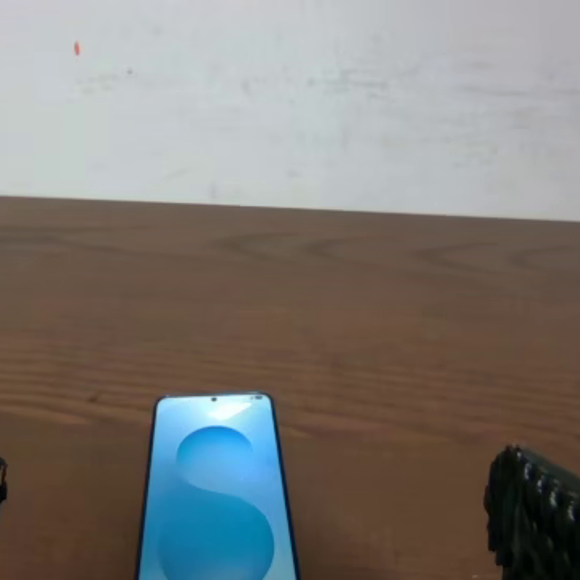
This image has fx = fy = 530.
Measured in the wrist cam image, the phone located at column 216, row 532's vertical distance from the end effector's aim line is fifteen centimetres down.
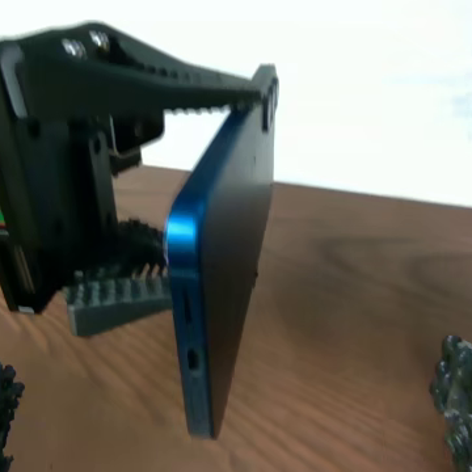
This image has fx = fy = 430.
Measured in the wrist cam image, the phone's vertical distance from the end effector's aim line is three centimetres up.
